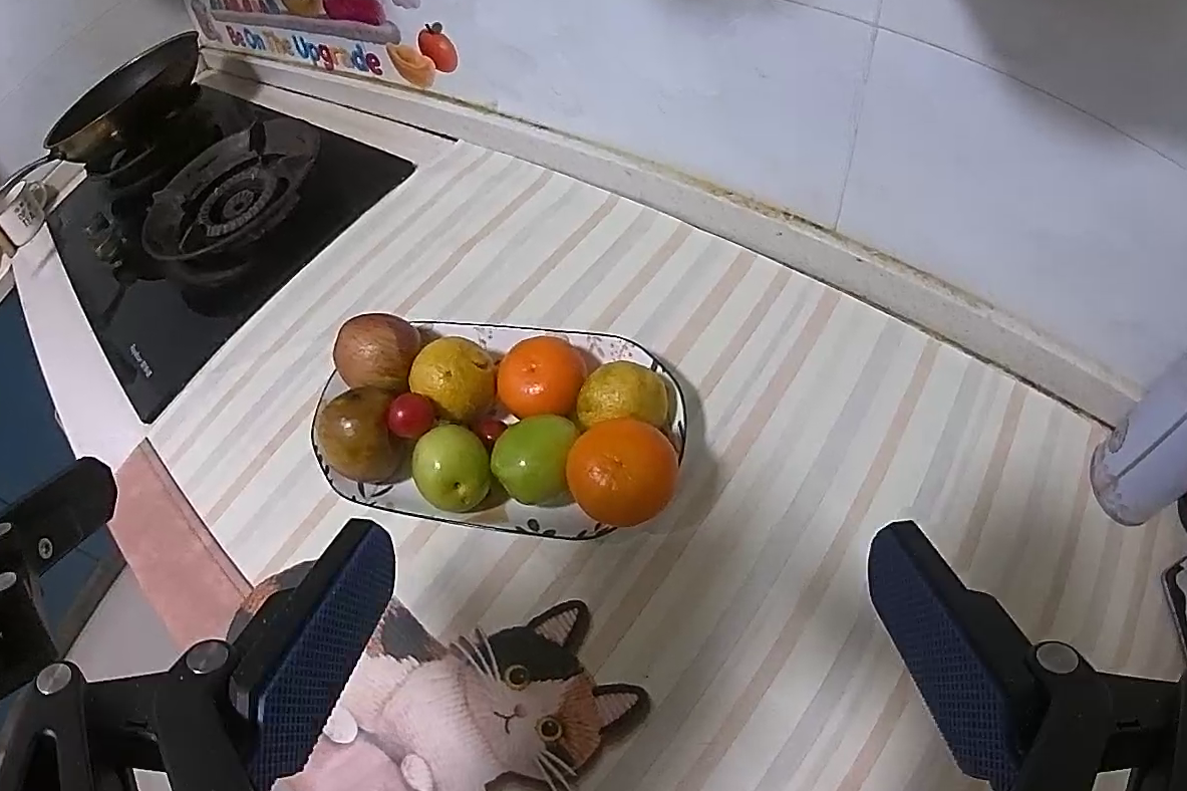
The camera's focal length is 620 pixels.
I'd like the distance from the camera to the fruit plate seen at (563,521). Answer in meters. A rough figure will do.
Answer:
0.38 meters
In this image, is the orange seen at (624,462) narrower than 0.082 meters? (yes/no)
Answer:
Yes
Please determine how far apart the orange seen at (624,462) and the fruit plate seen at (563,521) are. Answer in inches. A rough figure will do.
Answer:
3 inches
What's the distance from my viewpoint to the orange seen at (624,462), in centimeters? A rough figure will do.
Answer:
34 centimeters
